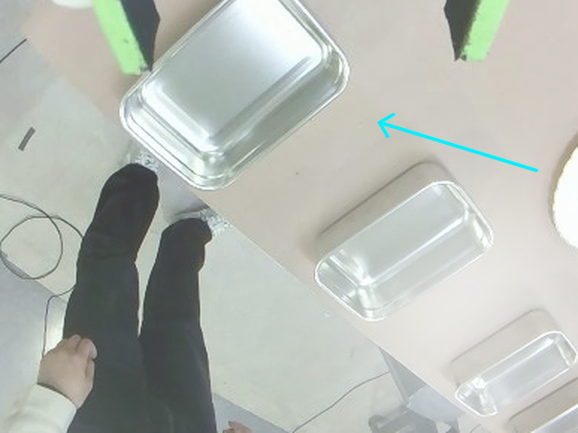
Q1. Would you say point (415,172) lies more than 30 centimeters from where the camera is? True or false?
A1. True.

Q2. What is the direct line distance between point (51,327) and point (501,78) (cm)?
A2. 186.9

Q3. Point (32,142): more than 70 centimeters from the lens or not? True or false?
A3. True.

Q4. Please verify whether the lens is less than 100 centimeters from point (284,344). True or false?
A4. False.

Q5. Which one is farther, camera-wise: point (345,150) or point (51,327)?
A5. point (51,327)

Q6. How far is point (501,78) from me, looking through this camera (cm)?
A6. 51.5

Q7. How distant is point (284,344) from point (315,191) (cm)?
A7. 160.6

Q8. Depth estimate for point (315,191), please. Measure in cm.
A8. 57.9

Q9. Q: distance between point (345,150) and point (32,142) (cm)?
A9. 123.4

